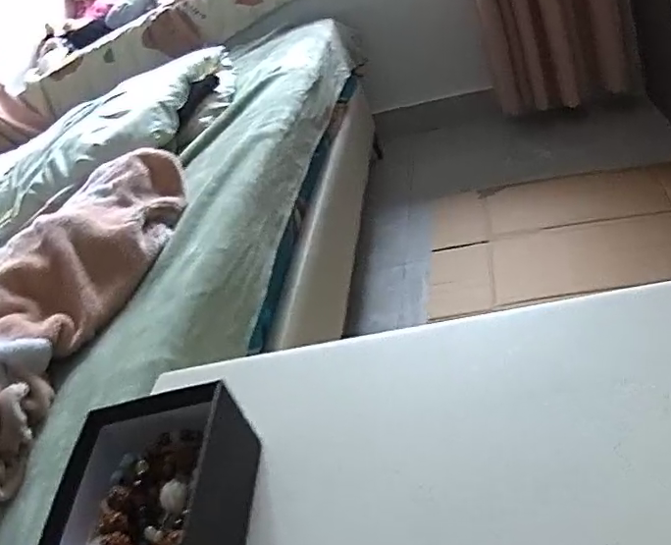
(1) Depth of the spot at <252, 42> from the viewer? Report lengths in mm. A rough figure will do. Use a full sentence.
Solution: Relative to the camera, the spot at <252, 42> sits at a depth of 1639 mm.
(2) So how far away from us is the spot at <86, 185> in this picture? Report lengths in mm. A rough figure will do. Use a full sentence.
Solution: Measured from the camera, the spot at <86, 185> is 846 mm away.
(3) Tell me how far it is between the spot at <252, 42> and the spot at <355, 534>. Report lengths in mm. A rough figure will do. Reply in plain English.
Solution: Straight-line distance, the spot at <252, 42> to the spot at <355, 534>: 1586 mm.
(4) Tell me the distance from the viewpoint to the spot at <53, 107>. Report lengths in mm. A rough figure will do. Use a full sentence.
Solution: The distance between the lens and the spot at <53, 107> is 1906 mm.
